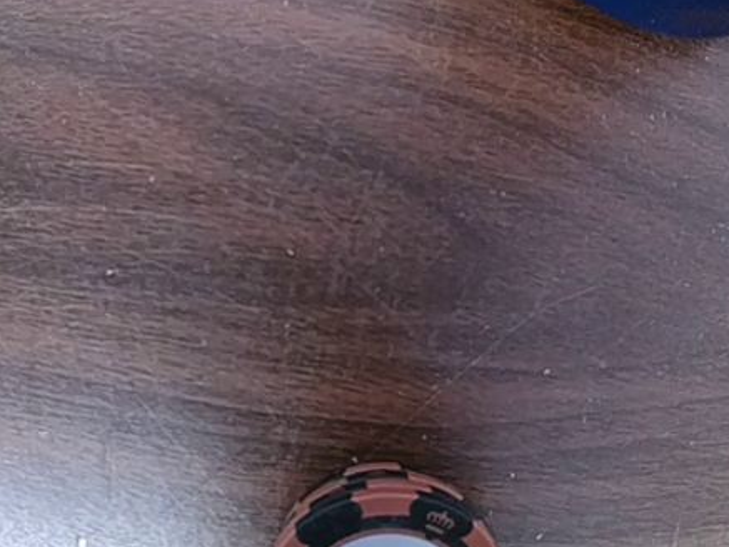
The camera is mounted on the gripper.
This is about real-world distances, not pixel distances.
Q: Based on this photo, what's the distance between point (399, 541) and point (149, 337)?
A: 2.2in
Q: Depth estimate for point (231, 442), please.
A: 4.0in
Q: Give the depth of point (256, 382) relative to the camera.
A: 4.0in
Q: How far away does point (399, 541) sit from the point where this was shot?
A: 3.2in
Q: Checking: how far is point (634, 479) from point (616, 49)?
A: 3.5in
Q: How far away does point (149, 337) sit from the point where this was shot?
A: 3.9in
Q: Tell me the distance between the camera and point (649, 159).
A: 4.1in
